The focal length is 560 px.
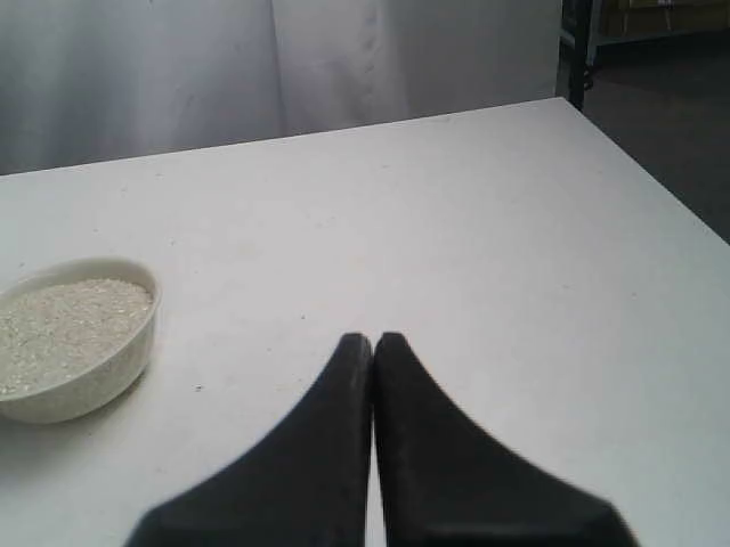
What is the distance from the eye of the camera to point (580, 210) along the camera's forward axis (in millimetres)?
479

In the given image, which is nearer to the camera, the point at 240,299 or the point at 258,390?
the point at 258,390

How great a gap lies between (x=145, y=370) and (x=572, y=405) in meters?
0.264

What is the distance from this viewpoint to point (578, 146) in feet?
1.876

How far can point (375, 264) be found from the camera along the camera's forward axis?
0.440 metres

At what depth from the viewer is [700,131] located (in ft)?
7.017

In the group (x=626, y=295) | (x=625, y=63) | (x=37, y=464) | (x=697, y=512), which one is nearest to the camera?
(x=697, y=512)

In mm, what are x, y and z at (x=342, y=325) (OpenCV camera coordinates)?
(-15, 52, 386)

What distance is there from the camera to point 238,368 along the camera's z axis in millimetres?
361

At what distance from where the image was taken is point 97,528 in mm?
282

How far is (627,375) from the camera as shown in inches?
13.02

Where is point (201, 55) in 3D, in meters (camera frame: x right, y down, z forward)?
(-0.234, -0.280, 0.811)

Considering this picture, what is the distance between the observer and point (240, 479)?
6.7cm

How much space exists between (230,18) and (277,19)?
0.066 metres

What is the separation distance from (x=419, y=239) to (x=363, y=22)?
0.429 meters

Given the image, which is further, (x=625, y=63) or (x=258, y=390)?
(x=625, y=63)

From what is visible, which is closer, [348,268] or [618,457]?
[618,457]

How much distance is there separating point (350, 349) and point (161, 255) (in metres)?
0.396

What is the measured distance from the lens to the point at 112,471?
30.8 cm

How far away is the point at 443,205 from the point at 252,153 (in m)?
0.241

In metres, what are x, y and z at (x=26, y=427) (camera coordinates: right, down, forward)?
(-0.201, 0.106, 0.338)

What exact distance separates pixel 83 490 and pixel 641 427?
29.7 centimetres

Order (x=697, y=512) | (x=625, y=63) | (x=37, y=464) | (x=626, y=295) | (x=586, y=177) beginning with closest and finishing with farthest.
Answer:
(x=697, y=512) < (x=37, y=464) < (x=626, y=295) < (x=586, y=177) < (x=625, y=63)
